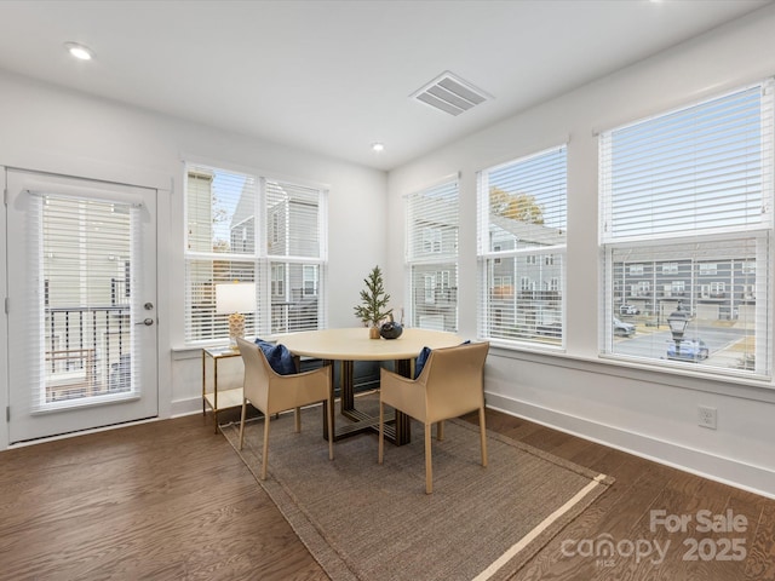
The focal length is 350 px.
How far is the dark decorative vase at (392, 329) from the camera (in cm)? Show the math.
Edge pixels: (379, 330), (403, 330)
Physical size ≈ 19.8 cm
Size in the image = 403 - 379 = 24 px
Distance from the camera = focal length * physical size / size in the image = 350 * 19.8 / 24 = 288.8 cm
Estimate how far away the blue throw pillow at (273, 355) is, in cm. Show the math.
Edge pixels: (261, 339), (284, 375)
Physical size ≈ 30.2 cm
Size in the image = sqrt((284 - 261)^2 + (375 - 339)^2) = 43 px
Distance from the camera = focal length * physical size / size in the image = 350 * 30.2 / 43 = 245.8 cm
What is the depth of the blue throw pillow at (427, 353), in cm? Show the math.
Edge pixels: (413, 378), (470, 340)
Physical size ≈ 43.7 cm
Size in the image = sqrt((470 - 413)^2 + (378 - 340)^2) = 69 px
Distance from the camera = focal length * physical size / size in the image = 350 * 43.7 / 69 = 221.7 cm
